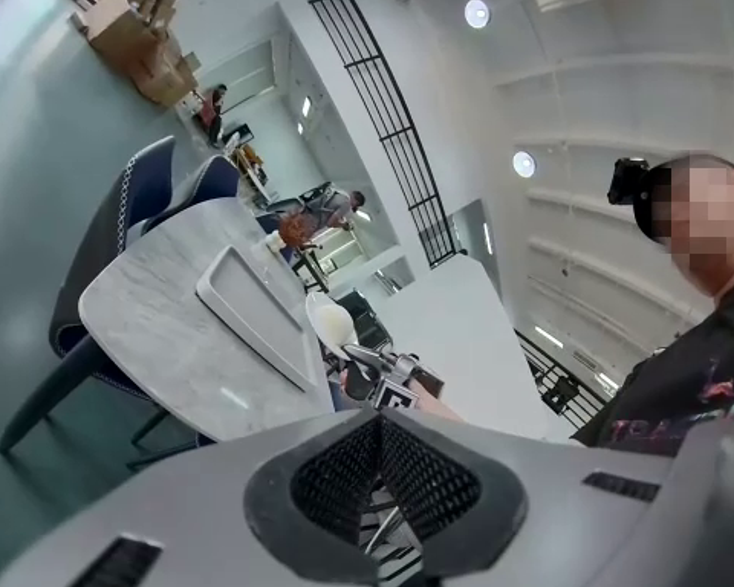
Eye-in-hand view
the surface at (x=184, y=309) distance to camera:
1.1 feet
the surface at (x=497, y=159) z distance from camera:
14.8 feet
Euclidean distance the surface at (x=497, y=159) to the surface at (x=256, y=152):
19.9 feet
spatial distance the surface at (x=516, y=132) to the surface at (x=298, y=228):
19.4 feet
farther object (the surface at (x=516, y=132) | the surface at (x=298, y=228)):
the surface at (x=516, y=132)
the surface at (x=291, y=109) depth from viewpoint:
16.3 feet
